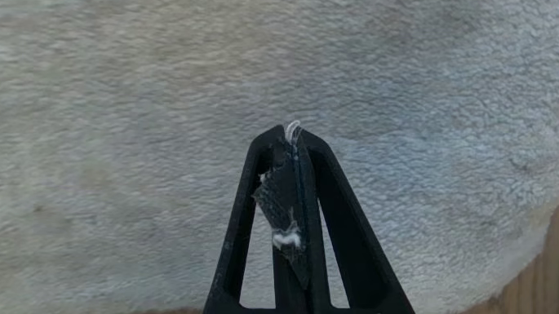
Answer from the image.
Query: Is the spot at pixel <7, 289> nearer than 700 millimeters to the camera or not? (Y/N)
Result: Y
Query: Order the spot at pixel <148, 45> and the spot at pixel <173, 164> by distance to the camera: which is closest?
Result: The spot at pixel <148, 45>
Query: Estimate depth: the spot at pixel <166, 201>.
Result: 334 millimeters
